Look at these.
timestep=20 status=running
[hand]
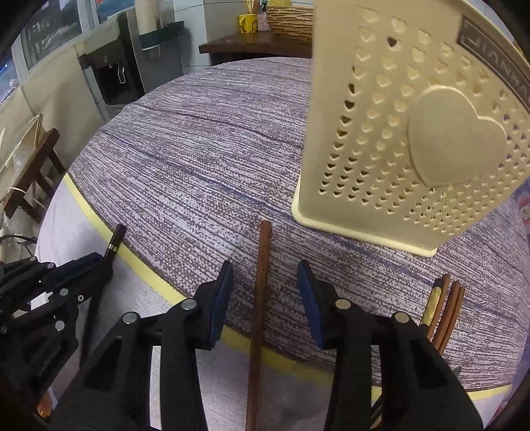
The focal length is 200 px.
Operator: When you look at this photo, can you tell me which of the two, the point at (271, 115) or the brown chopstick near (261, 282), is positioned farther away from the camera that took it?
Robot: point at (271, 115)
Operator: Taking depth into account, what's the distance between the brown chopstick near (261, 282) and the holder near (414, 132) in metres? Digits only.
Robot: 0.114
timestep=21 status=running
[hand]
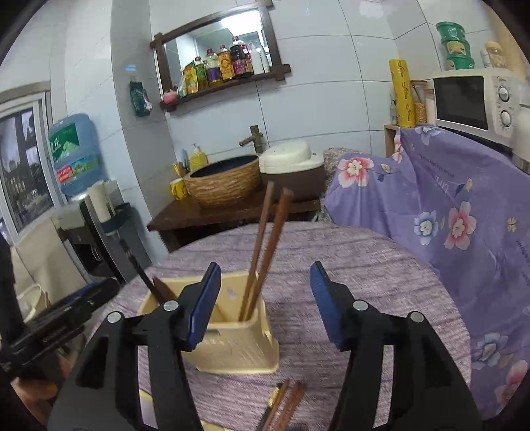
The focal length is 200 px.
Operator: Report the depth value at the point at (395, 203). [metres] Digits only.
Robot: 0.632
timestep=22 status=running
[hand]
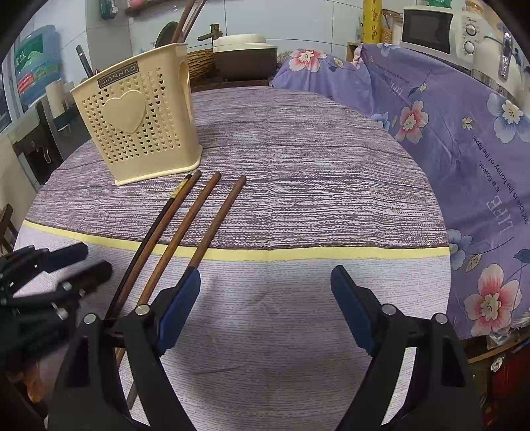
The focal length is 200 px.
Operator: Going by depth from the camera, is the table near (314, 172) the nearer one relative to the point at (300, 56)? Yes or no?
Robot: Yes.
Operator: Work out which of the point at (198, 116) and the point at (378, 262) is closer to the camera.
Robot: point at (378, 262)
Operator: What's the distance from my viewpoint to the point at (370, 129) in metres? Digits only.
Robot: 0.308
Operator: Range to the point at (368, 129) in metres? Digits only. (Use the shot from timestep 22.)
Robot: 0.307
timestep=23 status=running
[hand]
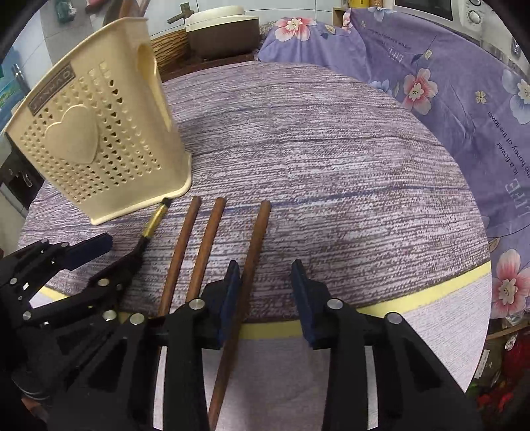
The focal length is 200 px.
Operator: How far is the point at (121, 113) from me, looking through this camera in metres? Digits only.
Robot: 0.095
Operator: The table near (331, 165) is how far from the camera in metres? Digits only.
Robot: 0.175
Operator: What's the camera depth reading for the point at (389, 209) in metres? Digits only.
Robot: 0.140
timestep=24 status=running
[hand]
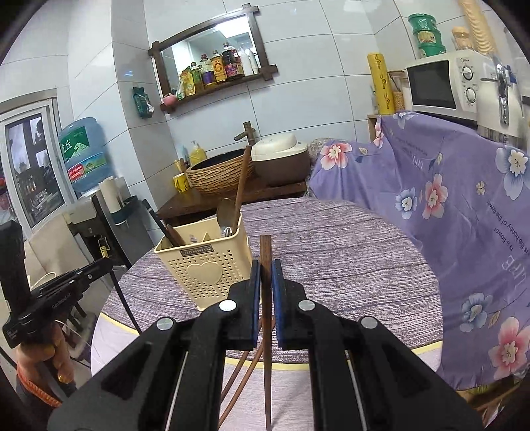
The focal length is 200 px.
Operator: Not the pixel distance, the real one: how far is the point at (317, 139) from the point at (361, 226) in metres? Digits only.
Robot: 0.796
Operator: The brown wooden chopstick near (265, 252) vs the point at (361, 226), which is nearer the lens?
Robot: brown wooden chopstick near (265, 252)
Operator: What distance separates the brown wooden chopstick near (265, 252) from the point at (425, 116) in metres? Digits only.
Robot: 0.838
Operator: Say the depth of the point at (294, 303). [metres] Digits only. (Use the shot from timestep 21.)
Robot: 0.338
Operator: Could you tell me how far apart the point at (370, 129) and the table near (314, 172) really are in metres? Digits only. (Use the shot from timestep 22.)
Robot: 0.192
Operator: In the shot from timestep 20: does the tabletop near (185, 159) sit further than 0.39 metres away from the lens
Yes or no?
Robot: No.
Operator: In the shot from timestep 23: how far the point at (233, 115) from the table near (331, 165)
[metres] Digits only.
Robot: 0.146
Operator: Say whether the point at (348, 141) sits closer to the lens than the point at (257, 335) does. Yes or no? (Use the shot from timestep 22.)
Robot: No.
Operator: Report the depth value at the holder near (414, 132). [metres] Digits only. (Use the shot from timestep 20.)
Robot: 0.058
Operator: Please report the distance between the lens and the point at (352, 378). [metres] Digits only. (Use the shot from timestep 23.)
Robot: 0.039
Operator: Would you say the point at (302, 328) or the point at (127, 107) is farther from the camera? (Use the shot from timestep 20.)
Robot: point at (127, 107)
